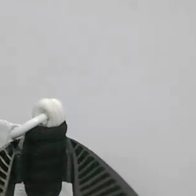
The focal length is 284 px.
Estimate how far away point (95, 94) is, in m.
0.417
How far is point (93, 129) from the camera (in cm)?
43.5
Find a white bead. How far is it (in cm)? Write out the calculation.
Pixel: (48, 110)
Endpoints: (49, 98), (49, 126)
Apparent size = 126 - 98 = 28 px
Actual size ≈ 1.2 cm
Depth = focal length * actual size / apparent size = 284 * 1.2 / 28 = 12.2 cm
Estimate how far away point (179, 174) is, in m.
0.407
